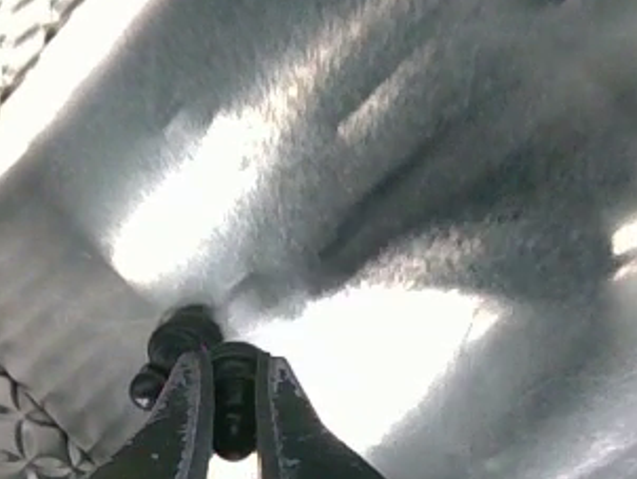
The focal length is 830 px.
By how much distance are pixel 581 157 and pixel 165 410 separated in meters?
0.086

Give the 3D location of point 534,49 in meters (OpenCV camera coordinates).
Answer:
(0.037, -0.032, 0.146)

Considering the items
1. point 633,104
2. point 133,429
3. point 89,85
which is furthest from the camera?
point 133,429

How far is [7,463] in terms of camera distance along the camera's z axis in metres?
0.175

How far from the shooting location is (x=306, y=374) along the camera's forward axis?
17.5 centimetres

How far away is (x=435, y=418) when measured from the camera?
171mm

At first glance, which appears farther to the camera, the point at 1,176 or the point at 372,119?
the point at 1,176

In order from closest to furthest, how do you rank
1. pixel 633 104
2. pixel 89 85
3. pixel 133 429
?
1. pixel 633 104
2. pixel 89 85
3. pixel 133 429

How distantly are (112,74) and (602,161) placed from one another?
0.094 metres

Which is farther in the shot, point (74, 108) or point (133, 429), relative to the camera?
point (133, 429)

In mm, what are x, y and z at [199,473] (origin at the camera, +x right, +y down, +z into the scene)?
(-13, 26, 88)

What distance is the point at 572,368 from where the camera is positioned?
0.161m

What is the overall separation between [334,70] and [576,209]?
5.0 centimetres

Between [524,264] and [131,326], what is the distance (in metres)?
0.085

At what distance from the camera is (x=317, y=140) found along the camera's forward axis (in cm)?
16.0

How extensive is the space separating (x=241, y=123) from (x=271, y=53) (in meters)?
0.015

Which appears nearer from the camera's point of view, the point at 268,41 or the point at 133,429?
the point at 268,41

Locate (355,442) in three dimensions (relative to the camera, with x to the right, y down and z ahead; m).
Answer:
(0.008, 0.044, 0.177)

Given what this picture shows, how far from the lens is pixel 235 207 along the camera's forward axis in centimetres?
16.7

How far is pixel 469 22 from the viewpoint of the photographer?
0.147 metres

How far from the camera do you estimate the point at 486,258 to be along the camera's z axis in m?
0.159

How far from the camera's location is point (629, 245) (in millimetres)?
152

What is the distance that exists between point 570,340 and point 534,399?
14mm
